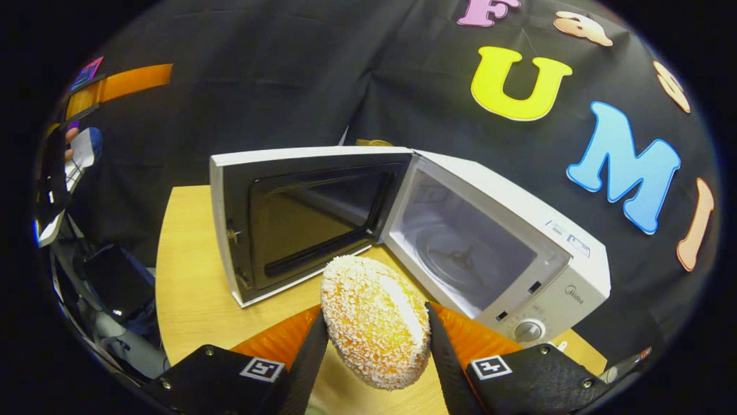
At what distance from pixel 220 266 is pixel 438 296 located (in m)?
0.385

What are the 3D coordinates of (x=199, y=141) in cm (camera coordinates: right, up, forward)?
(-82.2, 36.8, 84.8)

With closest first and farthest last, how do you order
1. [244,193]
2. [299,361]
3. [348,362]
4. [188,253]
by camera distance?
1. [299,361]
2. [348,362]
3. [244,193]
4. [188,253]

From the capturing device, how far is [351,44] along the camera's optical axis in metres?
0.878

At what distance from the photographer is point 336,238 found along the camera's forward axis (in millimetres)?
379

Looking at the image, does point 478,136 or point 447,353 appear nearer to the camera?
point 447,353

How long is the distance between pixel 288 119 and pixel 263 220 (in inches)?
42.73

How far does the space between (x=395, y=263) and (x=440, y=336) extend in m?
0.363

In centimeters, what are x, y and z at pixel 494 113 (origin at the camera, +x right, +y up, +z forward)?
(41.4, 35.6, 61.8)

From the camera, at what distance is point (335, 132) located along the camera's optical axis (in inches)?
41.24

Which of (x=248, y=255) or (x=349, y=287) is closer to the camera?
(x=349, y=287)

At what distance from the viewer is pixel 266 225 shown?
0.232m

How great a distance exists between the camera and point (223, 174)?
0.156m

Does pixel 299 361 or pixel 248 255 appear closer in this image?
pixel 299 361

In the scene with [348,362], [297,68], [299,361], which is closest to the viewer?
[299,361]

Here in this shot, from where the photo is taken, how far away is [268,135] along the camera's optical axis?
43.30 inches

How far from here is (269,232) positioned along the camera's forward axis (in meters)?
0.241

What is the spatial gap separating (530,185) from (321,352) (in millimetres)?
703

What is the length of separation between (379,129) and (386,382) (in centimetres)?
97.9

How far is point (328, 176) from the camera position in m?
0.270

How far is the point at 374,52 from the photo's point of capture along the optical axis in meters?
0.901

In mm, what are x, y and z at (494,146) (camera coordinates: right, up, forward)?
(406, 226, 638)

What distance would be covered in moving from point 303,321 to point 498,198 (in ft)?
0.968
